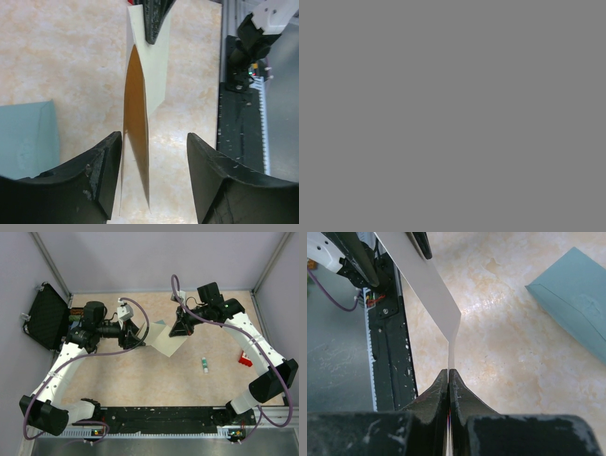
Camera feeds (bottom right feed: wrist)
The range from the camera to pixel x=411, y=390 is 47.5 cm.
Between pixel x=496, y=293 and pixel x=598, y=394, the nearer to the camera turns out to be pixel x=598, y=394.
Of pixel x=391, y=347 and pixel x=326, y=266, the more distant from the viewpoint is pixel x=391, y=347.
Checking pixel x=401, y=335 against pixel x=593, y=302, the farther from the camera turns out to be pixel x=401, y=335.
